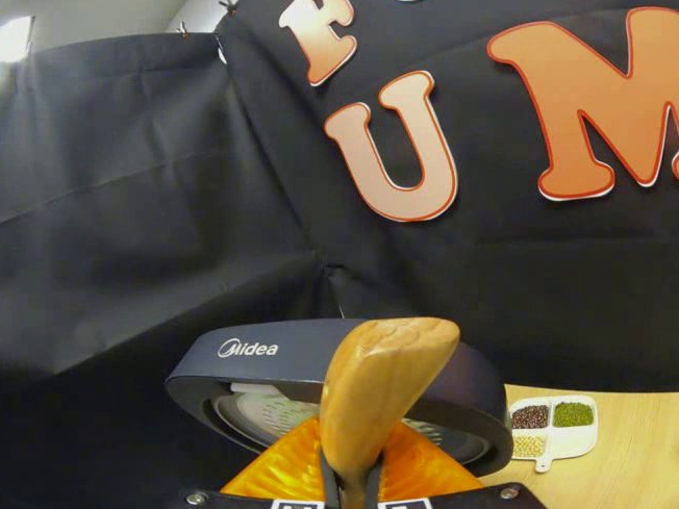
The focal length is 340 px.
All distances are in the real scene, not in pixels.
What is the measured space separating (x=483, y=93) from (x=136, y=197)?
793 mm

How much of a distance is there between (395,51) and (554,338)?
67.0cm

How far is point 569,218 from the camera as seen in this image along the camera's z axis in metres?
0.427

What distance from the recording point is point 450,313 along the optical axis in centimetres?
67.4

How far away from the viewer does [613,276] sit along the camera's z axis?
1.297 ft

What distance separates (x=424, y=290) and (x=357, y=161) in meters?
0.346

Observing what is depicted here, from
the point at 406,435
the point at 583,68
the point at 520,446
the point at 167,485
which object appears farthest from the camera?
the point at 167,485

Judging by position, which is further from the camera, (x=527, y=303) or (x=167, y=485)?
(x=167, y=485)

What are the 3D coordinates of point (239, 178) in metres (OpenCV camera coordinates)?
(-0.280, -0.240, 0.885)

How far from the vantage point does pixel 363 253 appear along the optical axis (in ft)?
2.611

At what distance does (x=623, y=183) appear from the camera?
1.120 ft

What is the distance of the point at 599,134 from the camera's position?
341 millimetres

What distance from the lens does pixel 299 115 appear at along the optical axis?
0.763m

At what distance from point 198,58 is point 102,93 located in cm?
34.1

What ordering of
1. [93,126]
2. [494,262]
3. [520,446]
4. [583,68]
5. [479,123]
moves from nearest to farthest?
1. [583,68]
2. [520,446]
3. [479,123]
4. [494,262]
5. [93,126]

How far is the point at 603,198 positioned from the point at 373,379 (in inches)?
19.43

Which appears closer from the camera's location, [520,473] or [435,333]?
[435,333]

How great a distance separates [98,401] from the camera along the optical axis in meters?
0.648

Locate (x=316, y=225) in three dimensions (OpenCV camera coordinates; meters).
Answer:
(-0.062, -0.087, 0.877)

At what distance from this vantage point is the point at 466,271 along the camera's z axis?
1.994ft

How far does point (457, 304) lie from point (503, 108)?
1.424ft

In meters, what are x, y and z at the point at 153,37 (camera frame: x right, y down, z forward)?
(-0.591, -0.776, 0.720)

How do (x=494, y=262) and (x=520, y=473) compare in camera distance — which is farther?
(x=494, y=262)
